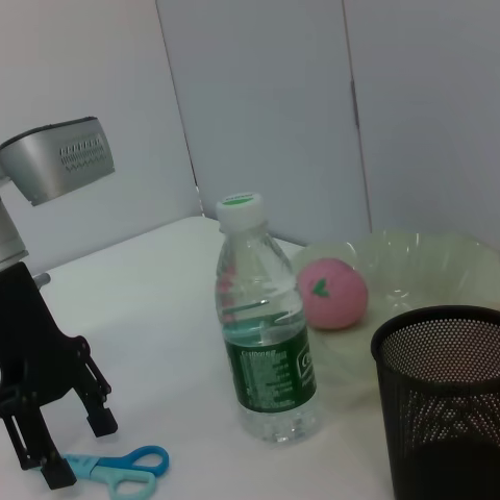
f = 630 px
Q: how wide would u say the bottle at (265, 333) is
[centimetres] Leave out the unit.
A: 5.6
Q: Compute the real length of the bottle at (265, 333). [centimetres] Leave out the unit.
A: 18.2
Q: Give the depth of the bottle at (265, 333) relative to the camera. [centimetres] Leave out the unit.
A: 42.4
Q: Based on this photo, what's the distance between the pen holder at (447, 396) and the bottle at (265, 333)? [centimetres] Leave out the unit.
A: 13.5
